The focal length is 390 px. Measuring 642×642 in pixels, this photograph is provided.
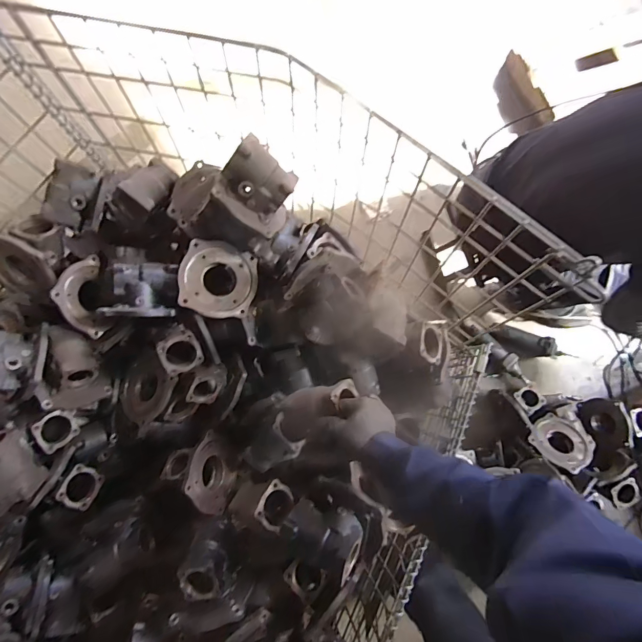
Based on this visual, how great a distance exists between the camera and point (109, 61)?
64.1 centimetres

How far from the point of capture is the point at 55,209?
83.7 cm

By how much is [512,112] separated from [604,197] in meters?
0.864

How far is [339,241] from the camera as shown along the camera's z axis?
2.851ft

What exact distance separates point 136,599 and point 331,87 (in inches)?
43.07

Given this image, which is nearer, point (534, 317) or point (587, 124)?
point (587, 124)

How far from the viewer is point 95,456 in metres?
0.938

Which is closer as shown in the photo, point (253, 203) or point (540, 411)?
point (253, 203)

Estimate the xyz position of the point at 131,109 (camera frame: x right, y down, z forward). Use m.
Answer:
(-0.359, -0.401, 0.743)

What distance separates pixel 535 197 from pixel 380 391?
63.2 cm

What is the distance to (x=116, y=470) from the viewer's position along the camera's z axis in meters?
0.979

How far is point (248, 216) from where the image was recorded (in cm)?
75.4

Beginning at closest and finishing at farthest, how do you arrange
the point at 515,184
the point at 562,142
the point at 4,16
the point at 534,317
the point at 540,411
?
the point at 4,16 → the point at 562,142 → the point at 515,184 → the point at 540,411 → the point at 534,317

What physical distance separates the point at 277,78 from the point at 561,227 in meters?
0.771

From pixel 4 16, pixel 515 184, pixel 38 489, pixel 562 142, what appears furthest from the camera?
pixel 515 184

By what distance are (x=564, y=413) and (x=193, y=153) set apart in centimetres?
127.8

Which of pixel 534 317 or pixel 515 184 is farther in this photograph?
pixel 534 317

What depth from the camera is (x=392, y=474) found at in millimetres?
547

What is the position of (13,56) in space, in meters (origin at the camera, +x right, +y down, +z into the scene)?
(-0.522, -0.449, 0.666)

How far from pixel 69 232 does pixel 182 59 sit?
57.7 cm

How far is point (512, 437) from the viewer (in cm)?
118.2

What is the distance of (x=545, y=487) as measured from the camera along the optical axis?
0.430m

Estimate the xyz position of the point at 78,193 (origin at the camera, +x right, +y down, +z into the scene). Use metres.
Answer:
(-0.521, -0.273, 0.841)
